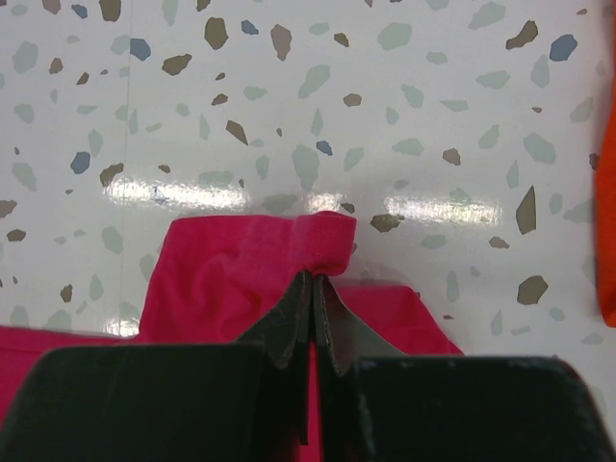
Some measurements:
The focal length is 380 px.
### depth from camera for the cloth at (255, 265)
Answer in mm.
Its depth is about 219 mm.

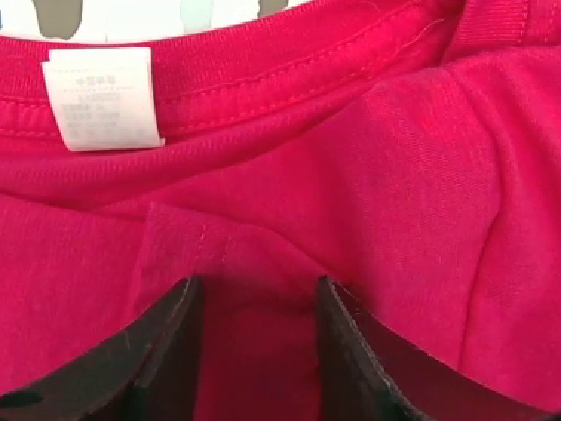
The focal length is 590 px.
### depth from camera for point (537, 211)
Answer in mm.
Its depth is about 151 mm.

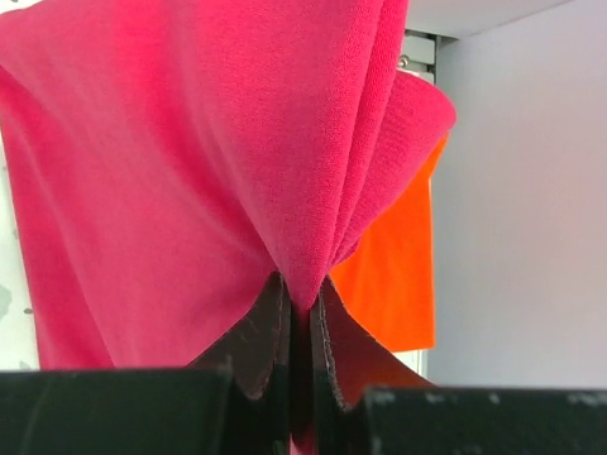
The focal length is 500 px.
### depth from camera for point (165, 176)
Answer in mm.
Its depth is about 168 mm.

